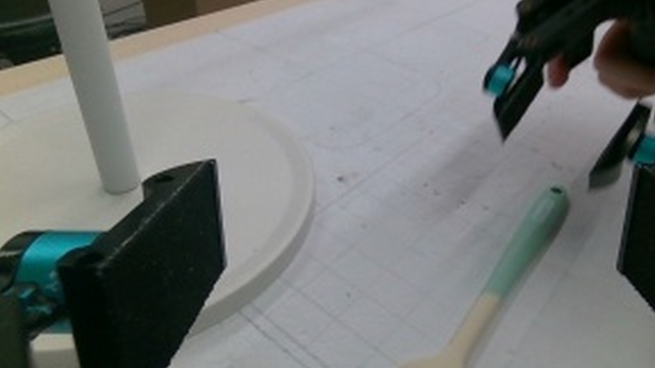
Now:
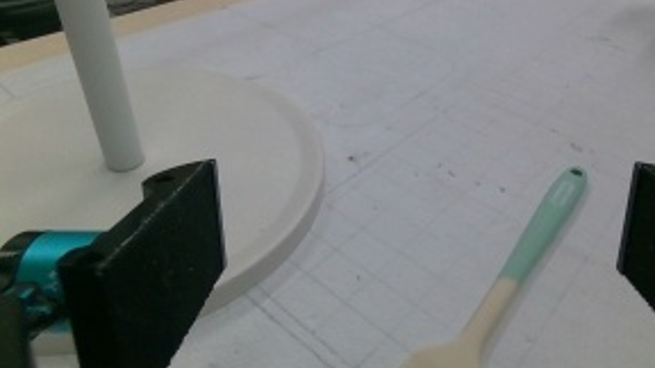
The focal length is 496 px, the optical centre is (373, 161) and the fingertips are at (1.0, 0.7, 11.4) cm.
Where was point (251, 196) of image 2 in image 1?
[244, 216]
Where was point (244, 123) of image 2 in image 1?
[237, 146]
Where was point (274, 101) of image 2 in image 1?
[265, 123]
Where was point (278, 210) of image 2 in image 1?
[270, 229]
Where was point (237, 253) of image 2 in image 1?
[232, 268]
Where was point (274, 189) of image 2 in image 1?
[266, 209]
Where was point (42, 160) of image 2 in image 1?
[40, 183]
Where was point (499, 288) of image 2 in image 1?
[482, 303]
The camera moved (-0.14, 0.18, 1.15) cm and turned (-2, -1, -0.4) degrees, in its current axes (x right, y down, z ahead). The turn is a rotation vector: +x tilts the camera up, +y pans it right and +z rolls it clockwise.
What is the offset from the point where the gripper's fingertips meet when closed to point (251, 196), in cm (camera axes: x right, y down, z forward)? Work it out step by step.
Same point in image 1: (244, 216)
Lens distortion: small
Without the rotation = (244, 216) rotated by (2, 1, 0.4) degrees = (253, 197)
Disparity in x = 253 - 251 = 2 px, too small to triangulate
Estimated depth ≈ 24.6 cm
Right of the camera = (x - centre x) × depth / focal length = (251 - 373) × 24.6 / 496 = -6.1 cm
Down from the camera = (y - centre y) × depth / focal length = (196 - 161) × 24.6 / 496 = 1.7 cm
Offset = (right, down, depth) - fingertips = (-6.1, 1.7, 24.6) - (1.0, 0.7, 11.4) = (-7.1, 1.0, 13.2) cm
Between the fingers? no
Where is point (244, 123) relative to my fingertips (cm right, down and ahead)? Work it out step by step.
Same point in image 1: (237, 146)
Lens distortion: small
Without the rotation = (237, 146) rotated by (2, 1, 0.4) degrees = (246, 128)
Disparity in y = 128 - 123 = 5 px, too small to triangulate
Estimated depth ≈ 29.7 cm
Right of the camera = (x - centre x) × depth / focal length = (244 - 373) × 29.7 / 496 = -7.7 cm
Down from the camera = (y - centre y) × depth / focal length = (123 - 161) × 29.7 / 496 = -2.3 cm
Offset = (right, down, depth) - fingertips = (-7.7, -2.3, 29.7) - (1.0, 0.7, 11.4) = (-8.7, -3.0, 18.3) cm
Between the fingers? no
